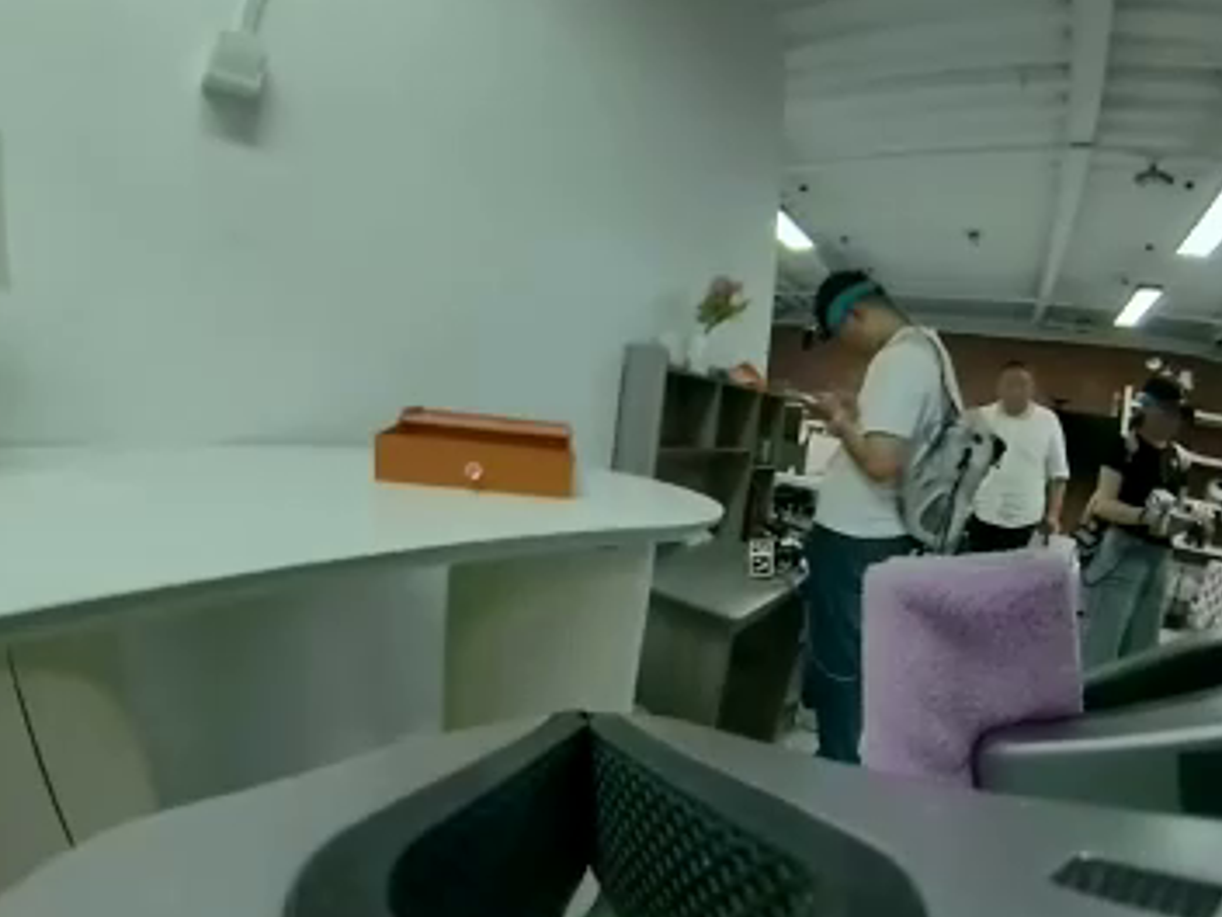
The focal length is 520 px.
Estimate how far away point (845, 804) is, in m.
0.070
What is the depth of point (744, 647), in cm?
179.6
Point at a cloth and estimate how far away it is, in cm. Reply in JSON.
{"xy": [970, 651], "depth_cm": 11.5}
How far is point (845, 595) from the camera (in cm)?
137.8
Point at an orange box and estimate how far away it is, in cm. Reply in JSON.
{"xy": [480, 449], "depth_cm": 60.5}
